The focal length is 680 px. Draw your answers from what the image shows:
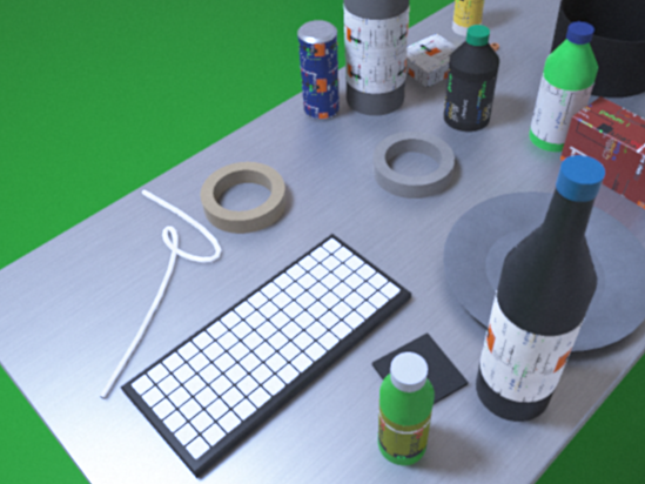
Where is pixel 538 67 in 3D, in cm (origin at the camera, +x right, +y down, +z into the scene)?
(33.9, -27.4, 106.8)

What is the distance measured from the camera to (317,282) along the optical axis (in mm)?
784

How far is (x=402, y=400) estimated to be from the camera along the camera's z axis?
0.57 meters

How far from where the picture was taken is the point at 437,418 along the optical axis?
0.68 meters

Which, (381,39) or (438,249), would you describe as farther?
(381,39)

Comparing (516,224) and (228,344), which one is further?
(516,224)

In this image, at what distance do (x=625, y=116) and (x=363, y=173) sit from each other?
0.34 m

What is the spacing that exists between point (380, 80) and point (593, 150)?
30.2cm

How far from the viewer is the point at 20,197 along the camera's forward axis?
6.845 feet

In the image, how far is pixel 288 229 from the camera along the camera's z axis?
86.0 cm

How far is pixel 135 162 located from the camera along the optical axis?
85.48 inches

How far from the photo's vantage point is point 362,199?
2.921 feet

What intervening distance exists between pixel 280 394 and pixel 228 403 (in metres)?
0.05

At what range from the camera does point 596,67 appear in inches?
33.65

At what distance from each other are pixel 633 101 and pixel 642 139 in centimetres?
19.8

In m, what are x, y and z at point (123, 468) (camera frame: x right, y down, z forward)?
(-0.190, 0.217, 0.662)
